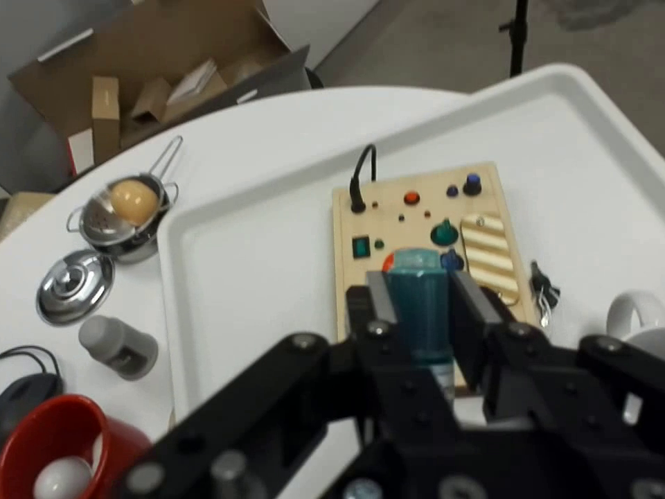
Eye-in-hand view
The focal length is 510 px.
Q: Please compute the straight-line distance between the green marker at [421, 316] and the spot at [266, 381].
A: 0.070 meters
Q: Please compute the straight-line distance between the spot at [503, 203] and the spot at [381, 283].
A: 0.320 meters
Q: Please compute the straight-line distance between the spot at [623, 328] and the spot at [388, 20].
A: 1.752 meters
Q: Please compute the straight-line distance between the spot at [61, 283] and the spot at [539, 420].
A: 0.549 meters
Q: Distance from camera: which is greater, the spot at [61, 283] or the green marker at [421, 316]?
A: the spot at [61, 283]
